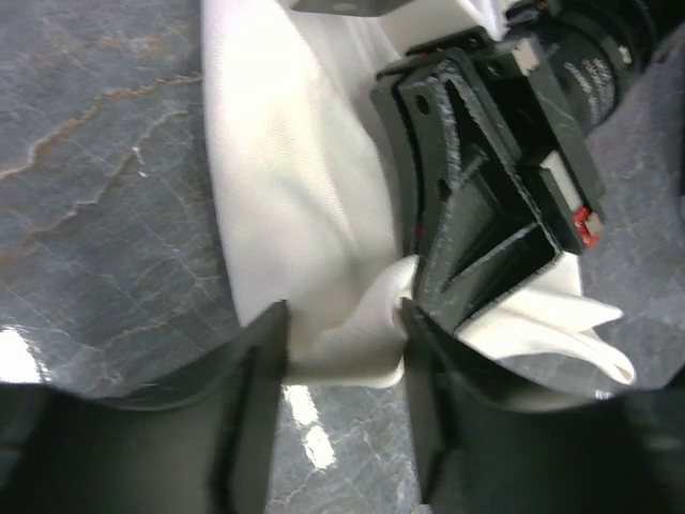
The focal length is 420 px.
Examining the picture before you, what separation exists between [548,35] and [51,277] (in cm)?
20.6

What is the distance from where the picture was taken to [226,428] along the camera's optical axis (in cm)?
7.5

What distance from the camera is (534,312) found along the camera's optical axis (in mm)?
238

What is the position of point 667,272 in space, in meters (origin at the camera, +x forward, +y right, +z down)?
(0.365, 0.280, 0.012)

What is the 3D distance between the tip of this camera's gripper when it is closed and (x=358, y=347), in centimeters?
1.4

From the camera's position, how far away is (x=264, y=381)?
4.20 inches

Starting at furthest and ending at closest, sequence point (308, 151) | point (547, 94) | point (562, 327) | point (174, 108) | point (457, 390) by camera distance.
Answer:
point (562, 327) > point (308, 151) > point (174, 108) > point (547, 94) > point (457, 390)

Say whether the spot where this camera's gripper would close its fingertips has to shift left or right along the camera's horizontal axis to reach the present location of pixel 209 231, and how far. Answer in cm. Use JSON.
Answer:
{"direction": "left", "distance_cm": 5.4}

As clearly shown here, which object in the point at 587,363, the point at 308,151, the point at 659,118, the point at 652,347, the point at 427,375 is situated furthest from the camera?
the point at 659,118

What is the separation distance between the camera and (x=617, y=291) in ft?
1.053

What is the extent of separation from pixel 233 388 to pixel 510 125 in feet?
0.441

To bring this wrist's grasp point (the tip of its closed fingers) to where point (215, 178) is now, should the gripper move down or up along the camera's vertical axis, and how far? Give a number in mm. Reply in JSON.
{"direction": "up", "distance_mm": 50}

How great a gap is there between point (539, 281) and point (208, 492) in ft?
0.752

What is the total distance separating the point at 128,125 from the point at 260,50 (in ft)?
0.204

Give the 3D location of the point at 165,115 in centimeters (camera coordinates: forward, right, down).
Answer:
(16.3, -7.2, -5.6)

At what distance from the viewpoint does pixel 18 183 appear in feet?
0.453

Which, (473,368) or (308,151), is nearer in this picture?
(473,368)

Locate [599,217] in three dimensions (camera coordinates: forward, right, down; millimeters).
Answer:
(173, 104, -17)

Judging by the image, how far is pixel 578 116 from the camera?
164 mm

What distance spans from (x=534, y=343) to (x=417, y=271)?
0.095 m

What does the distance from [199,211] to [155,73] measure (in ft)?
0.183

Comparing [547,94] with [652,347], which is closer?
[547,94]

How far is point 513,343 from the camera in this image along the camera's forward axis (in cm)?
22.0

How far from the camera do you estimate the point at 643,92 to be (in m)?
0.364

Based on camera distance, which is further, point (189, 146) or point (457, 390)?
point (189, 146)

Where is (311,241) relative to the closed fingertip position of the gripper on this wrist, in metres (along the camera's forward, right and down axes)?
(0.032, -0.014, -0.026)

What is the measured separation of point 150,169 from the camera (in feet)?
0.522
